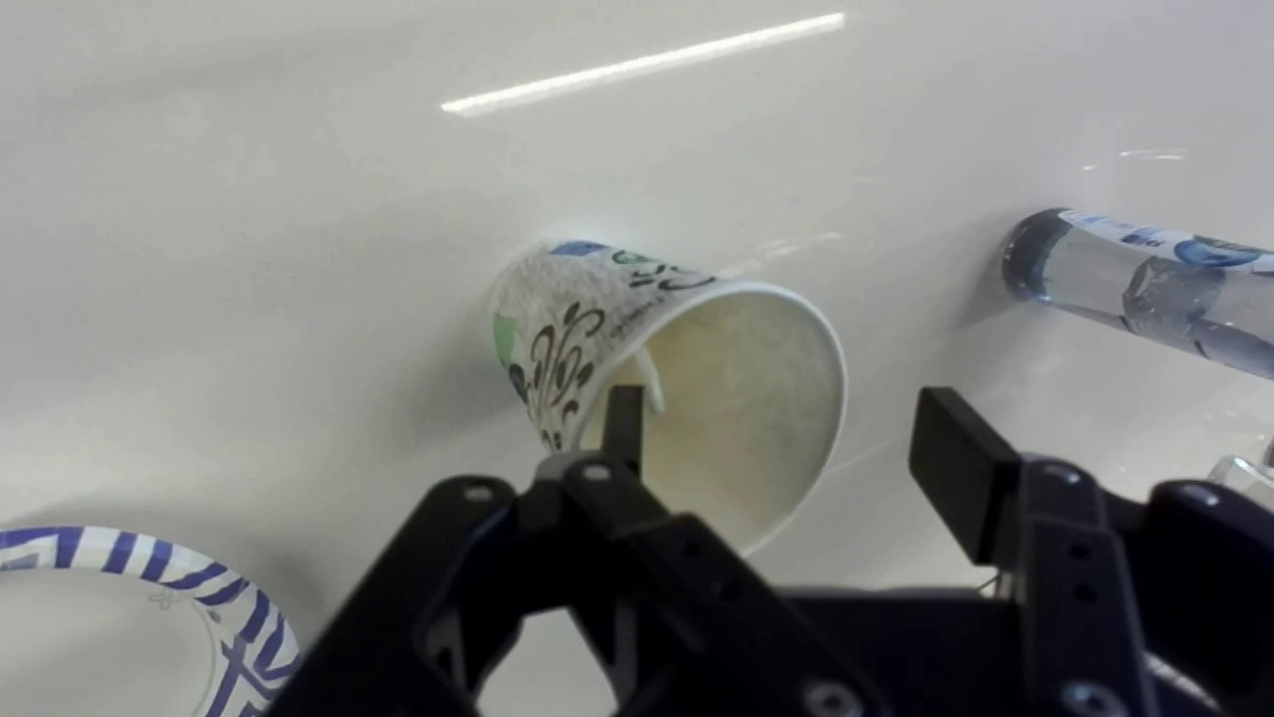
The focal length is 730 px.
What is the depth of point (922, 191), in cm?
35.5
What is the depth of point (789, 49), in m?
0.29
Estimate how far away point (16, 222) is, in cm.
19.9
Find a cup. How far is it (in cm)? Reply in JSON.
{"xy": [608, 320], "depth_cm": 19.1}
